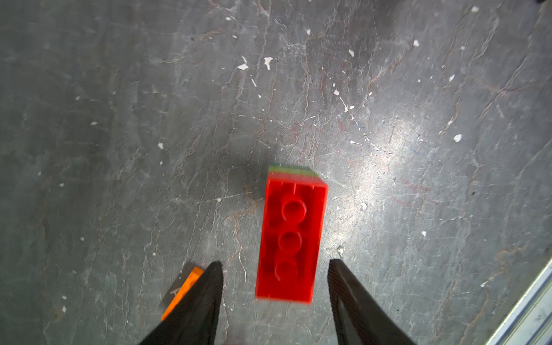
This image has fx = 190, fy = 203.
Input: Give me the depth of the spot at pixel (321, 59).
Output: Approximately 18.3 centimetres.
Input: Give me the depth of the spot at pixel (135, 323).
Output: Approximately 22.2 centimetres.
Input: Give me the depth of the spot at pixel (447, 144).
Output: Approximately 19.3 centimetres.
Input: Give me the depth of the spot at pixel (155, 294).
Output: Approximately 21.7 centimetres.
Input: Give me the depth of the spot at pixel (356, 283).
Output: Approximately 7.8 centimetres.
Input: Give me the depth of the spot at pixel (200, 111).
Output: Approximately 19.0 centimetres.
